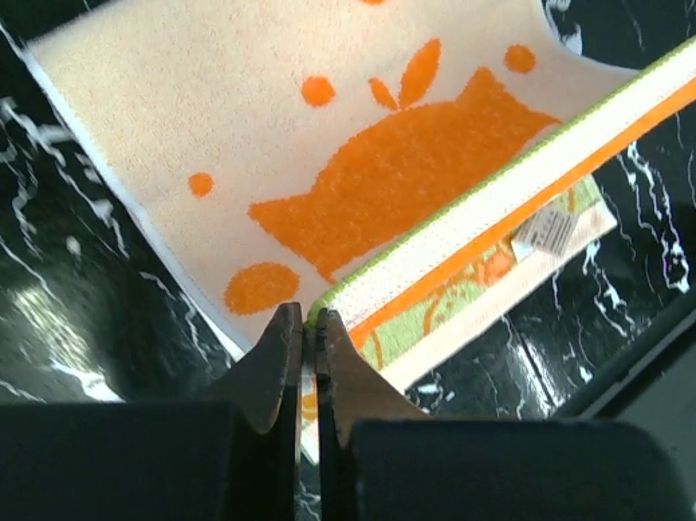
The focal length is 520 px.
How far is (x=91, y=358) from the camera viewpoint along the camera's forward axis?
0.24 meters

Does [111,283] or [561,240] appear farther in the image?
[561,240]

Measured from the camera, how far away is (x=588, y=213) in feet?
1.13

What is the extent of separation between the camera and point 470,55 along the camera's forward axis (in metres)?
0.29

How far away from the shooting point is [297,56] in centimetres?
25.5

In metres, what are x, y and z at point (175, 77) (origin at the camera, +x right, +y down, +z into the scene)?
(-0.080, -0.085, 0.236)

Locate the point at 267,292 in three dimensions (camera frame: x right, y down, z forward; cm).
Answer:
(-4.0, 1.6, 25.9)

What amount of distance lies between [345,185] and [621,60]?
8.23 inches

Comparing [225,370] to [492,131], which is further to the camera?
[492,131]

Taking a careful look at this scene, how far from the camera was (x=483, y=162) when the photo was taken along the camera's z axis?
11.23 inches

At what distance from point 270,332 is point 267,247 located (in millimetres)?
145

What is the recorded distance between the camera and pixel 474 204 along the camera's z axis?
17.1 centimetres

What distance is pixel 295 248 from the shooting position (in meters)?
0.26

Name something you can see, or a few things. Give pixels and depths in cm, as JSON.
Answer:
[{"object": "small sewn label", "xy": [543, 235], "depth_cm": 32.8}]

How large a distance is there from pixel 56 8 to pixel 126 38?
3.0cm

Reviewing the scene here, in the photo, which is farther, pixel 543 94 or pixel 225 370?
pixel 543 94

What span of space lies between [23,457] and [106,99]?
0.23 metres

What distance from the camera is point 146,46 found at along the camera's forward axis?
0.23 meters
